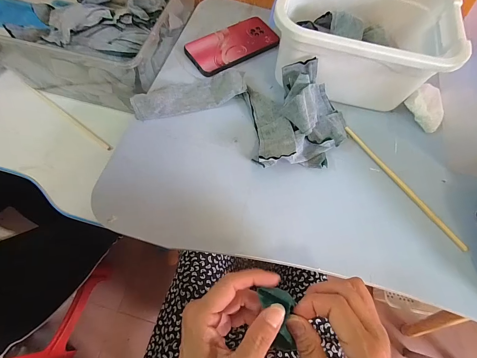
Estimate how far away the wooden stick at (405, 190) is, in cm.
38.1
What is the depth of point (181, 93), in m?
0.396
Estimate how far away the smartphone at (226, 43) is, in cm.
45.6
